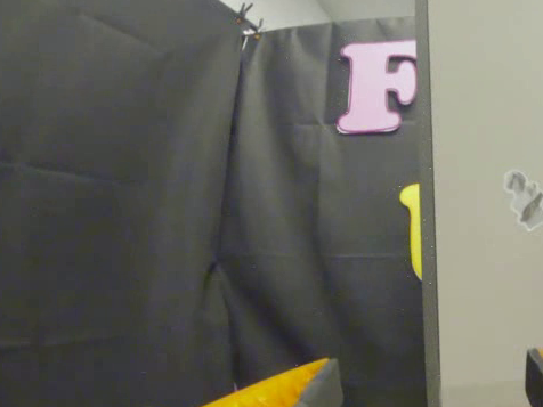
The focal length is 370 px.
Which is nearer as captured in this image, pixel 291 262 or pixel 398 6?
pixel 291 262

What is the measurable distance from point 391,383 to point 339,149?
0.740m

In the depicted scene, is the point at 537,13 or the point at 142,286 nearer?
the point at 537,13

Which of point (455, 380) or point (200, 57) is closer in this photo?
point (455, 380)

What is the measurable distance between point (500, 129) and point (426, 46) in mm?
168

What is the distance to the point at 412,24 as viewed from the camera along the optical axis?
3.239 feet

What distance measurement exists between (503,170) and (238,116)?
947mm

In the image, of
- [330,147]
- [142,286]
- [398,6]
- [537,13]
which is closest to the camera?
[537,13]

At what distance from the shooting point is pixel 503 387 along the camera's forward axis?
29.8 cm

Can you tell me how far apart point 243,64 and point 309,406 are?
126.6 cm

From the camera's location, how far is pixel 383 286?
0.871 m

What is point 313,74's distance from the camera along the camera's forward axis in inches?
43.01

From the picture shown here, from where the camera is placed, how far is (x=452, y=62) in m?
0.358

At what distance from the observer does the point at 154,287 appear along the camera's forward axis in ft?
2.933

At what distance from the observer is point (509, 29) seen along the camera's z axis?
0.303 m

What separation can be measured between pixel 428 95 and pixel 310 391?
1.282ft

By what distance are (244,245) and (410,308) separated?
19.34 inches

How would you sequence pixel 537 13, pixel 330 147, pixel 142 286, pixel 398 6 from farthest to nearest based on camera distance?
pixel 398 6
pixel 330 147
pixel 142 286
pixel 537 13

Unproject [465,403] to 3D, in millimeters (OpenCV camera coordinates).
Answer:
(196, 278, 329)

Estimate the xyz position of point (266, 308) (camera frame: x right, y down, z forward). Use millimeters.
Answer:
(-32, 327, 993)

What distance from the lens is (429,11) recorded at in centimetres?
38.6

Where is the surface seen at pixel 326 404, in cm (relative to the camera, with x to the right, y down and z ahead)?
(1.3, 8.8, 12.2)

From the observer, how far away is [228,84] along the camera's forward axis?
1.157 metres
